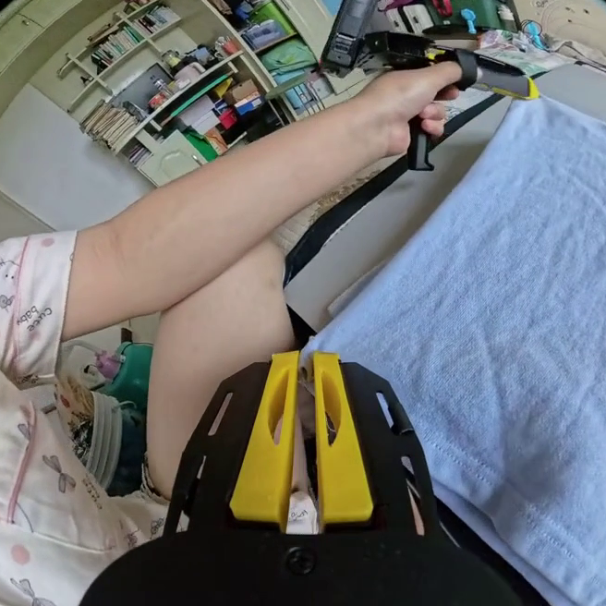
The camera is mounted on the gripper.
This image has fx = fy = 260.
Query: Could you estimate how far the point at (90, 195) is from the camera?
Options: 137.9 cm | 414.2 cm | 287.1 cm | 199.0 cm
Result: 199.0 cm
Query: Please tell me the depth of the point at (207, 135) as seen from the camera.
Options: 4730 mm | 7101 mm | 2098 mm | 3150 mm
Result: 2098 mm
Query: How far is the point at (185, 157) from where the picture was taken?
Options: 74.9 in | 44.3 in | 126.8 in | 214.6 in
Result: 74.9 in
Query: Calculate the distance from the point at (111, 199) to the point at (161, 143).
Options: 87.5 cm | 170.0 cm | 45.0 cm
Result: 87.5 cm
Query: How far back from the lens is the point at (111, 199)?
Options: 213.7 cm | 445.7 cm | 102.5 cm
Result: 213.7 cm
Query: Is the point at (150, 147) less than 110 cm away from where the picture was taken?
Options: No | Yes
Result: No
